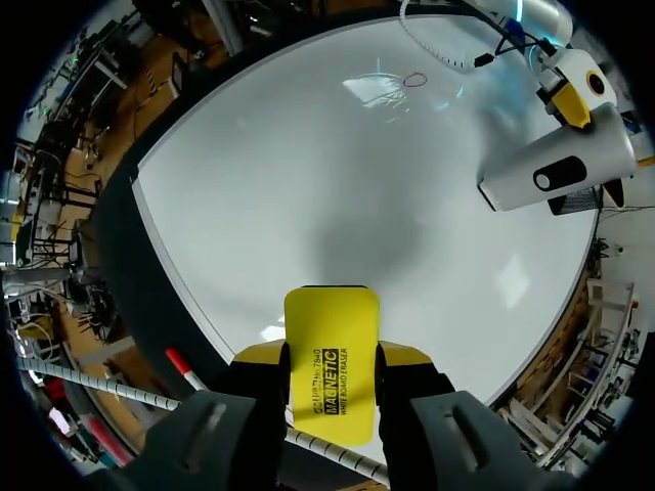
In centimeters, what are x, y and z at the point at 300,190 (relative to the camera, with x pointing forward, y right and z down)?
(19.5, -3.0, -5.6)

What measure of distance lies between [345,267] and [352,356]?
10.6 cm

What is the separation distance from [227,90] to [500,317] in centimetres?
44.5

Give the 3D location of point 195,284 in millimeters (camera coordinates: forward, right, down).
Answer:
(195, -145, 37)

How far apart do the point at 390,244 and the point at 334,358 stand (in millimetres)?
126

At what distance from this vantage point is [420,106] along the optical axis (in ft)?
0.643

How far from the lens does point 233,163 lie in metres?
0.196

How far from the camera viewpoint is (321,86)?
19.6 cm

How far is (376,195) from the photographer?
7.68 inches

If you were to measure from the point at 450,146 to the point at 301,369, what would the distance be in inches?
9.87

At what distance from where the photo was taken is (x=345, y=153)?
0.641 feet

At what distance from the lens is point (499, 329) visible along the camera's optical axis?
194 millimetres

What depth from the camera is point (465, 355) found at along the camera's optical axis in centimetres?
19.3

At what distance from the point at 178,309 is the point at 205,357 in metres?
0.064

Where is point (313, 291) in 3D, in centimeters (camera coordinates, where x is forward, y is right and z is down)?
(10.1, -0.9, 1.9)

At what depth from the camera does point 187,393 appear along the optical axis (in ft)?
0.644

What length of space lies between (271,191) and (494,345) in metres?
0.314

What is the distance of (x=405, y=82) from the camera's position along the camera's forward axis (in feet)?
0.644
